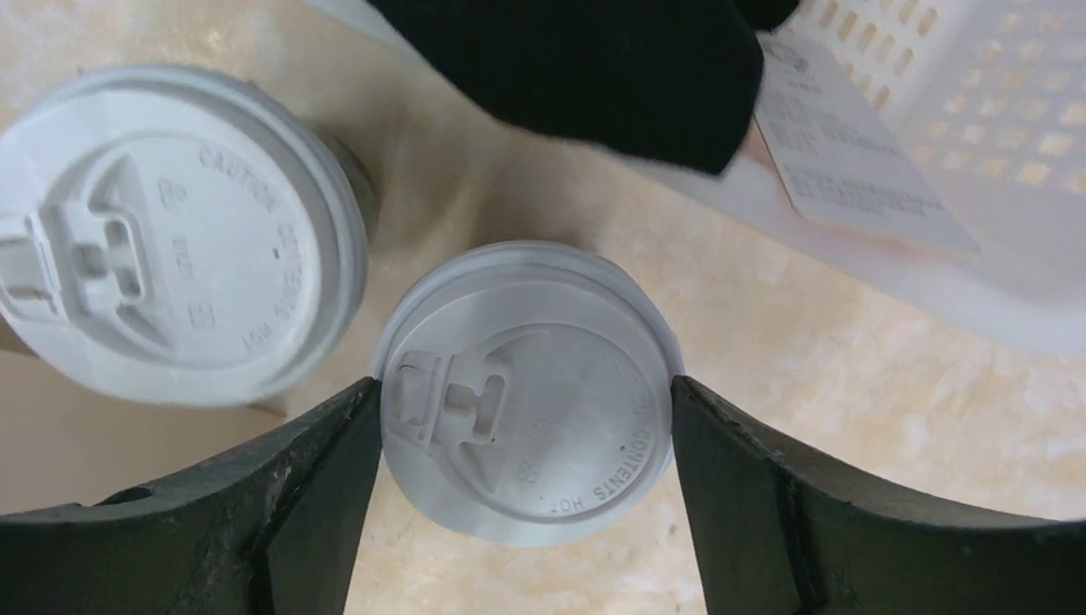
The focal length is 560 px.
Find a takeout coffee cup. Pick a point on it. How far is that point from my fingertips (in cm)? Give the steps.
Where the fingertips would meet: pixel (528, 388), depth ≈ 14.9 cm
Takeout coffee cup: pixel (528, 391), depth ≈ 14.1 cm
Forward = object depth - fingertip depth = 14.1 - 14.9 = -0.8 cm
Right of the fingertips ≈ 0.0 cm
Down from the fingertips ≈ 0.0 cm
Distance = sqrt(forward^2 + right^2 + down^2) = sqrt((-0.8)^2 + 0.0^2 + 0.0^2) = 0.8 cm
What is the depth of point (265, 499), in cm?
8.1
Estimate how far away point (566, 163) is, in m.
0.232
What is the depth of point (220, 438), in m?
0.262
